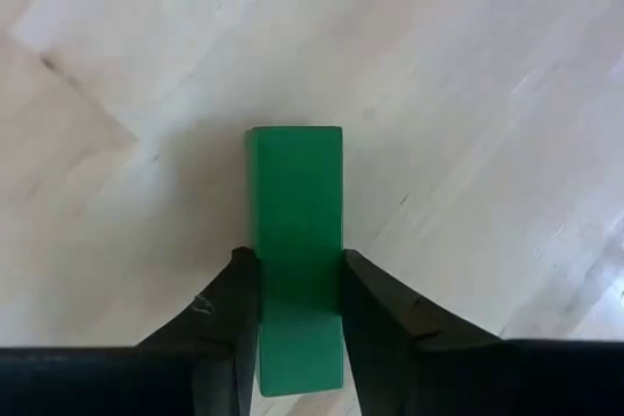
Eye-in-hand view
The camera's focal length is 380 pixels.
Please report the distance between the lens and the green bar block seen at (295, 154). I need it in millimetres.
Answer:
95 millimetres
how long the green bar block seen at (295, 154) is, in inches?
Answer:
3 inches
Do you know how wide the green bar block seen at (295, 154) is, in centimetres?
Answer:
2 centimetres
